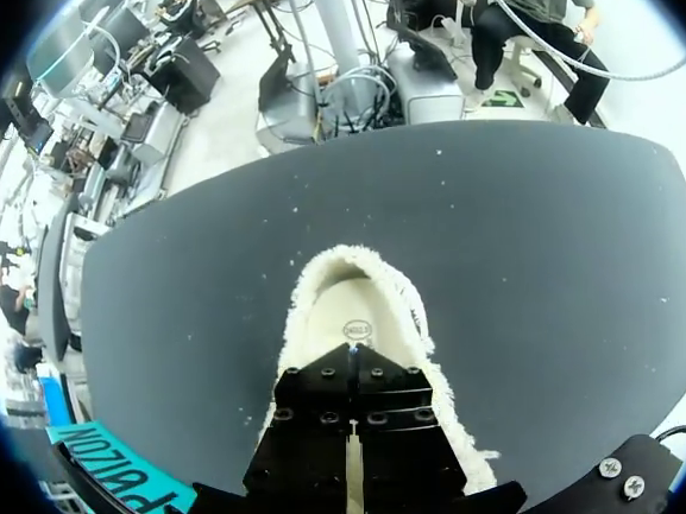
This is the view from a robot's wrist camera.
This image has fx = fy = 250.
Q1. The insole at (363, 304) to the spot at (552, 274), how far?
A1. Roughly 0.145m

Q2. what depth is the insole at (363, 304) at
A2. Roughly 0.124m

Q3. Where along the depth axis is the spot at (554, 297), counting from the camera?
A3. Roughly 0.134m

